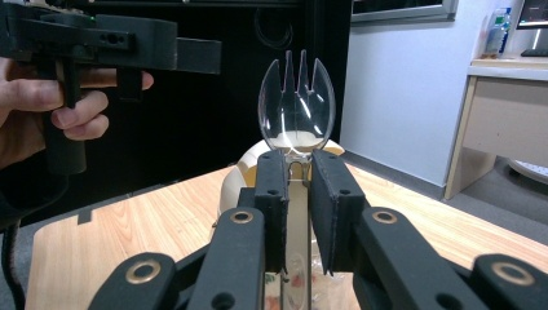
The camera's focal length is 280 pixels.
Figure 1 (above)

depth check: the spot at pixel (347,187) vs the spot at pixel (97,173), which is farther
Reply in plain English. That would be the spot at pixel (97,173).
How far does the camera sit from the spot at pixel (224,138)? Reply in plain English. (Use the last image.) Maybe 1.59 metres.
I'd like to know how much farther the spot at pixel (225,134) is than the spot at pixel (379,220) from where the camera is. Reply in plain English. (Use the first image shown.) About 1.52 metres further away.
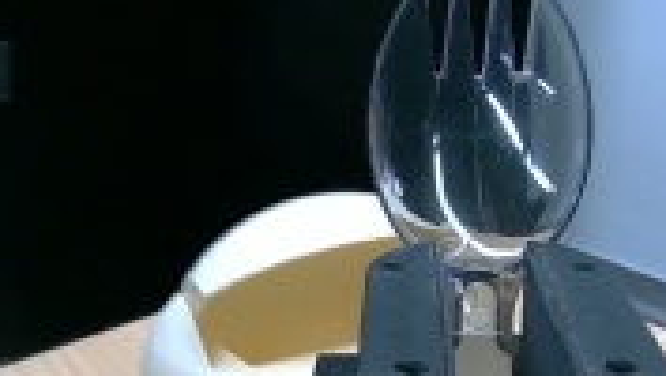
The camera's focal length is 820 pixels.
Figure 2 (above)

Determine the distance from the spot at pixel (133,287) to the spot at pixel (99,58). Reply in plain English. approx 0.43 metres
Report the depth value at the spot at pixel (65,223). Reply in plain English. About 1.47 metres from the camera.
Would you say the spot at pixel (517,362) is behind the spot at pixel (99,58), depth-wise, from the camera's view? No.
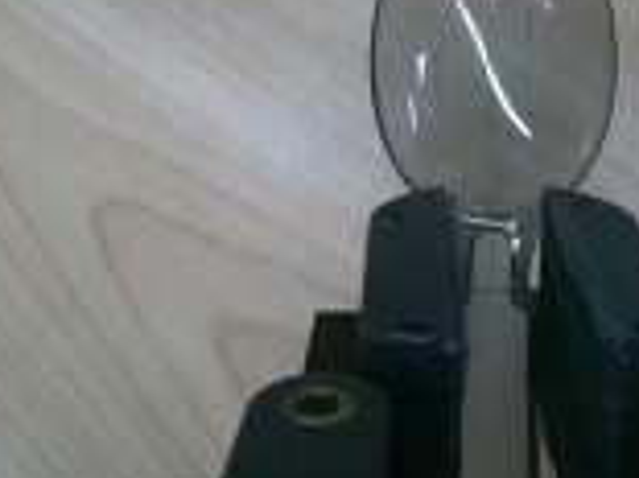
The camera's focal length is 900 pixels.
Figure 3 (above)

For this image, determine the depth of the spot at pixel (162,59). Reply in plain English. Looks like 0.15 metres.
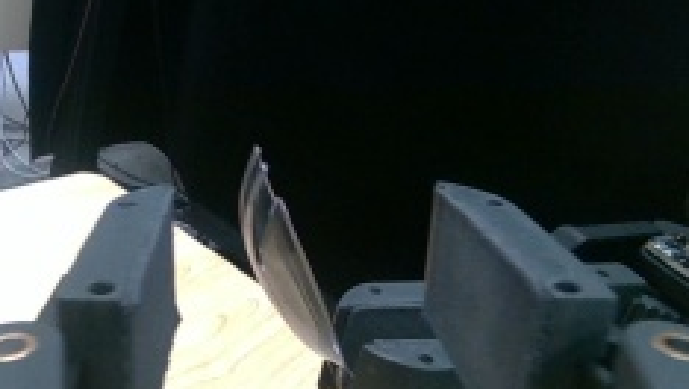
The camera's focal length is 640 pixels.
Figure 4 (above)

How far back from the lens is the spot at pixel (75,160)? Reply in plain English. It's about 1.52 metres away.
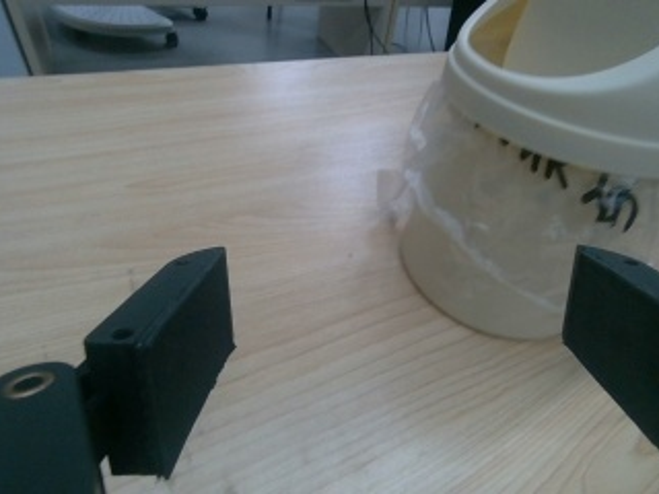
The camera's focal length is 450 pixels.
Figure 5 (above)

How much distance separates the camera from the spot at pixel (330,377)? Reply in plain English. The camera is 0.23 metres from the spot at pixel (330,377).
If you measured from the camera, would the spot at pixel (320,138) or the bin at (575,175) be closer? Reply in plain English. The bin at (575,175) is nearer.
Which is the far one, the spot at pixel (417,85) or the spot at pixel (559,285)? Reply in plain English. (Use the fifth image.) I think the spot at pixel (417,85).
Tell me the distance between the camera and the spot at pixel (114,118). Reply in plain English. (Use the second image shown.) The spot at pixel (114,118) sits about 1.48 metres away.
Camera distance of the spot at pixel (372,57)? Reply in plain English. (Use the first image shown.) About 1.68 metres from the camera.
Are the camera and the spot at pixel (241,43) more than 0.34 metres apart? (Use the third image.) No.
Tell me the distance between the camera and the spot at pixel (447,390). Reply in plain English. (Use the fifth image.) Maybe 0.23 metres.
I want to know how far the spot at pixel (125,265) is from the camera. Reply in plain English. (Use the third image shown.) That's 0.14 metres.
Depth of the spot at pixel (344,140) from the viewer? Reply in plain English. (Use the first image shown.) Approximately 2.05 metres.
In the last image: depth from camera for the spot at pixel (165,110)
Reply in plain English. Estimated at 0.40 metres.
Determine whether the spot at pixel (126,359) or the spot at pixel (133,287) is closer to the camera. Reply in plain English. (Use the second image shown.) The spot at pixel (126,359), I think.
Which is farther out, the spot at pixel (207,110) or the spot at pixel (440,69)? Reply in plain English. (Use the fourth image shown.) The more distant is the spot at pixel (207,110).
